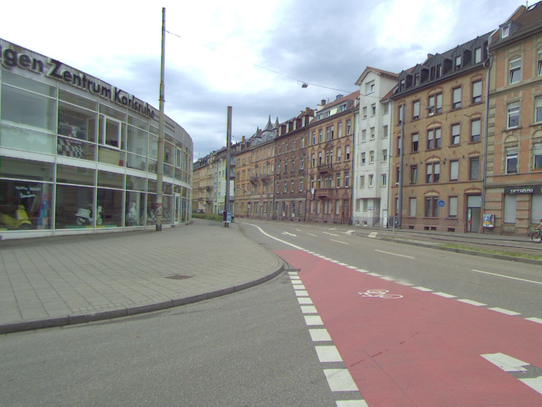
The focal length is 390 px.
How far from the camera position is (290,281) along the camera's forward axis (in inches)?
340

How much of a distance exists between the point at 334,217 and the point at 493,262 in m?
42.2

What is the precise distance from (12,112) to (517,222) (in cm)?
3341

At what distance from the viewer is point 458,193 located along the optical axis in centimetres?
3470

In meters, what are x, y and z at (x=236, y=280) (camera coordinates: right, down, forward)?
(-0.71, 1.57, 8.28)

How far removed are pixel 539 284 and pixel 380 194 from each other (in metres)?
37.7

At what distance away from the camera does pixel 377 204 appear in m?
46.9

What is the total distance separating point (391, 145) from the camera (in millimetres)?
43605

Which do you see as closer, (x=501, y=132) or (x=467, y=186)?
(x=501, y=132)

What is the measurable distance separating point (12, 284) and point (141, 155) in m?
18.6

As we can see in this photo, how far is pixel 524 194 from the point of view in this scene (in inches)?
1141

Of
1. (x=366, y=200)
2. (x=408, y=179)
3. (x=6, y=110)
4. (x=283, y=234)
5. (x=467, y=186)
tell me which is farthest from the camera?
(x=366, y=200)

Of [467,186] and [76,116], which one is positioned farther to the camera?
[467,186]

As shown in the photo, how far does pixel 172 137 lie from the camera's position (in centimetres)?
2806

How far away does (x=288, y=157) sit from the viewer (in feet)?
224

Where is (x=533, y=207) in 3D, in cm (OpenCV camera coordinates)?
(2033, 28, 2851)

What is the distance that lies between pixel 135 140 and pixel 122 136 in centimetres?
359

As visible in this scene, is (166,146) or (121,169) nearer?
(121,169)

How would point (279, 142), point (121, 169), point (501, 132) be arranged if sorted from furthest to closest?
point (279, 142) → point (501, 132) → point (121, 169)

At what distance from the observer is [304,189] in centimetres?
6260

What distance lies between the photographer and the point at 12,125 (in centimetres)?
1620

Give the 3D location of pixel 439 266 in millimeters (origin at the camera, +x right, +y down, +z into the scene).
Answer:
(4915, 1755, 10889)

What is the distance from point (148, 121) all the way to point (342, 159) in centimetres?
3350
